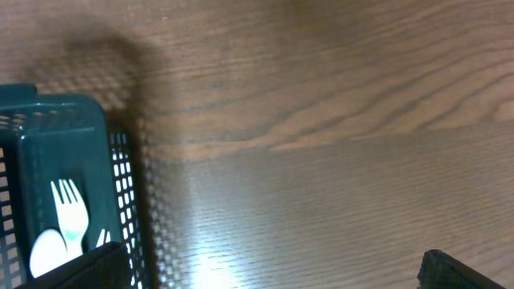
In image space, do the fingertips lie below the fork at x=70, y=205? Yes
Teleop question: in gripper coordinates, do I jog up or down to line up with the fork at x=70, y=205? Down
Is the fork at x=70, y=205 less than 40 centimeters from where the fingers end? Yes
